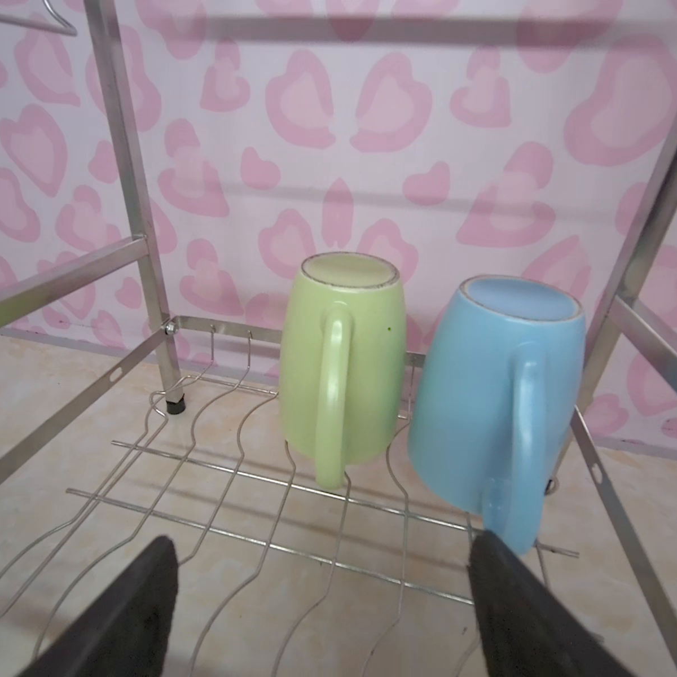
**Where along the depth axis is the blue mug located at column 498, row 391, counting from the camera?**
The blue mug located at column 498, row 391 has a depth from the camera of 17.6 cm.

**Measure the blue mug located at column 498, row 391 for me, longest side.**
The span of the blue mug located at column 498, row 391 along its longest direction is 11.9 cm.

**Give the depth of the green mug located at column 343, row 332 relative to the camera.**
Seen from the camera, the green mug located at column 343, row 332 lies at a depth of 18.8 cm.

